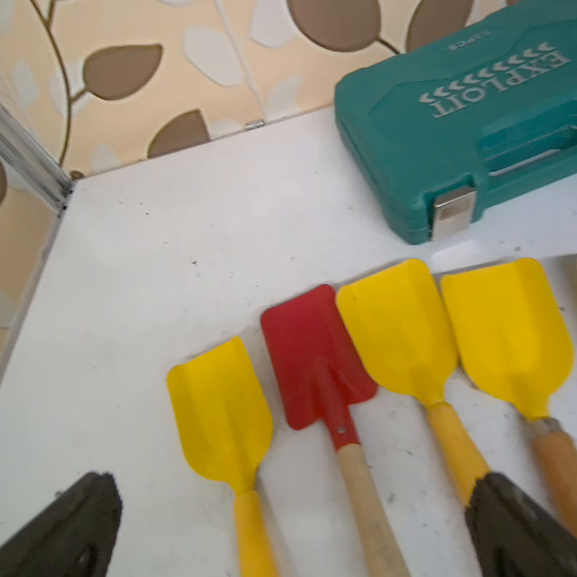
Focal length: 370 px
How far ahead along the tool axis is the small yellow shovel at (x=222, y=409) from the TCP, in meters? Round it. 0.14 m
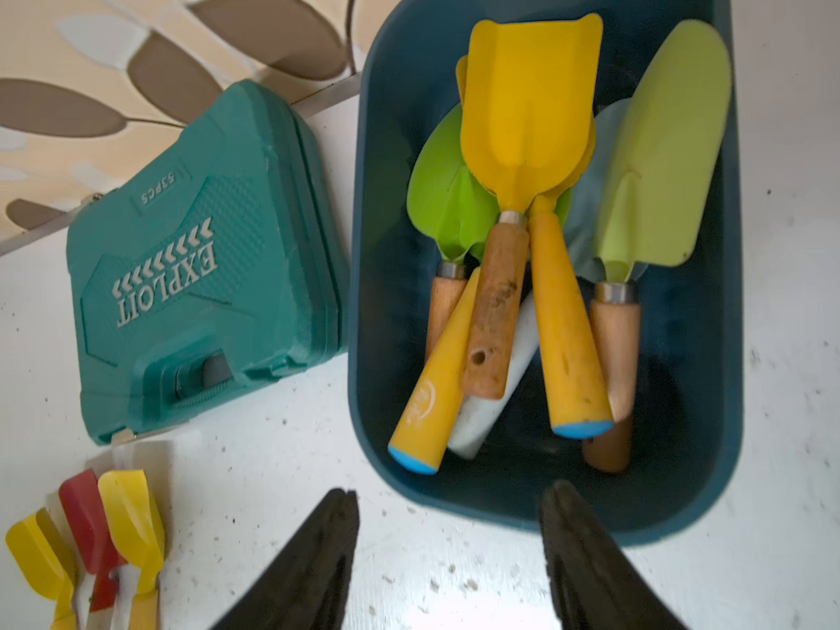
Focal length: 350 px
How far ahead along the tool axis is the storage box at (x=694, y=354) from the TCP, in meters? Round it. 0.07 m
